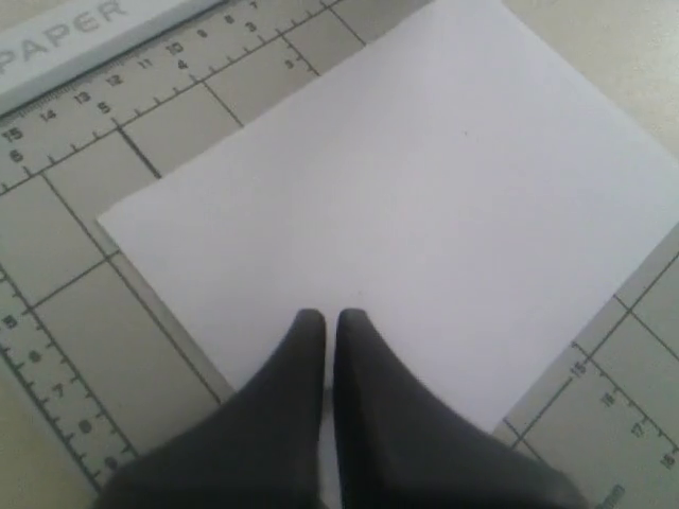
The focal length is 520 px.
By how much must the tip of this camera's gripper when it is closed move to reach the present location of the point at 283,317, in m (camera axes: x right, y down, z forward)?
(-0.015, -0.010, 0.012)

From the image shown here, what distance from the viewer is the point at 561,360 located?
13.7 cm

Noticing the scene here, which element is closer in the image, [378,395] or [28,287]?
[378,395]

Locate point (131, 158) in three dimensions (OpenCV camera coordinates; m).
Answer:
(-0.056, -0.020, 0.142)

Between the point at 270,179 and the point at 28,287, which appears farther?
the point at 270,179

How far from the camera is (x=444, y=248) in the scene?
14.5cm

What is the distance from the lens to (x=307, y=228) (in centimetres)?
14.2

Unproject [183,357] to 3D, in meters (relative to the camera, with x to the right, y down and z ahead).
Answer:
(-0.037, 0.030, 0.125)

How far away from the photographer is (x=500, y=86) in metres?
0.169

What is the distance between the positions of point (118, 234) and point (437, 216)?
0.086 meters

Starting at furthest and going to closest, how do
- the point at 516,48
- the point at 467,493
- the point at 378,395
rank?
the point at 516,48
the point at 378,395
the point at 467,493

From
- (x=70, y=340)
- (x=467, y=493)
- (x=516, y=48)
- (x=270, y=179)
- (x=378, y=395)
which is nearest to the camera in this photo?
(x=467, y=493)

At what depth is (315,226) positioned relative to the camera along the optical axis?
0.467ft

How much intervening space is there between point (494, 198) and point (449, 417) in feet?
0.303

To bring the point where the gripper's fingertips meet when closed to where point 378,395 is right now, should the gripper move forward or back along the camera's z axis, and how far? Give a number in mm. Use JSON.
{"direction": "back", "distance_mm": 40}

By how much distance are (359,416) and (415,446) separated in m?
0.012

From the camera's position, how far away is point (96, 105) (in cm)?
14.6

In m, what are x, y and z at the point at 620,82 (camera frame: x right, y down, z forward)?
(0.095, -0.050, 0.177)

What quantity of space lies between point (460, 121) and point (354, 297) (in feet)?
0.219

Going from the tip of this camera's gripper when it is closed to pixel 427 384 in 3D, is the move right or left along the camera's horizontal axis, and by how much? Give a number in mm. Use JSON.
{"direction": "right", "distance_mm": 21}

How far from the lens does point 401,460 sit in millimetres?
59

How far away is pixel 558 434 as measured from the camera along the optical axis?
0.130 metres

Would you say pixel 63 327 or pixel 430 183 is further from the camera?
pixel 430 183

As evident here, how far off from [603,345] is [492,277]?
0.109ft

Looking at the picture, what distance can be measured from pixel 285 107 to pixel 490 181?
0.065 metres

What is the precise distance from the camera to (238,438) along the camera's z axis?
0.065 m

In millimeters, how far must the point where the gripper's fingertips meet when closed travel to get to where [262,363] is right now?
21
